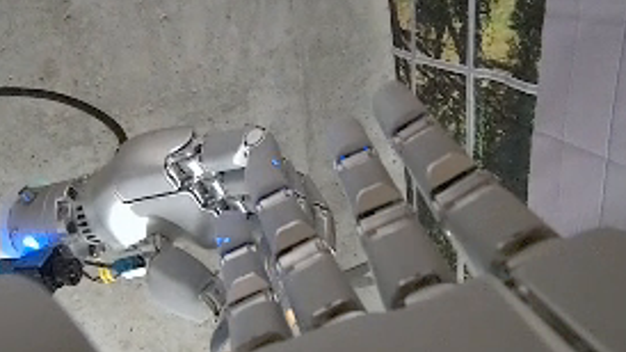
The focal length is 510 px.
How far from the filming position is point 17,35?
0.718 meters

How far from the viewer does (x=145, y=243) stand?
0.377 meters

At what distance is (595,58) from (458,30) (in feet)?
0.738

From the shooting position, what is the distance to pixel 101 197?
1.215ft

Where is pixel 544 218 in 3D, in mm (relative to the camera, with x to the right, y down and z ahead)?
(316, 54, 726)

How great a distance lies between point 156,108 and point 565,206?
62.7 cm

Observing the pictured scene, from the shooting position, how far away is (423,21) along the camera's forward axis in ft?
2.810

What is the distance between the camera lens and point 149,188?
354mm

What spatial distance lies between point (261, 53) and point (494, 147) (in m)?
0.412

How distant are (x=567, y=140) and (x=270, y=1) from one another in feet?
1.664

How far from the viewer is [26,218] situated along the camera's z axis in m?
0.401

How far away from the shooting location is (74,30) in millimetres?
751

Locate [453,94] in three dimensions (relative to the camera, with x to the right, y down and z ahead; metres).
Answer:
(0.222, -0.119, 0.839)

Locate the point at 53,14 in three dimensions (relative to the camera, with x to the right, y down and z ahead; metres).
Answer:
(-0.389, -0.221, 0.733)

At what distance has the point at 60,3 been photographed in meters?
0.733

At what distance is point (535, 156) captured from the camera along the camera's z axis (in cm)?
71.5
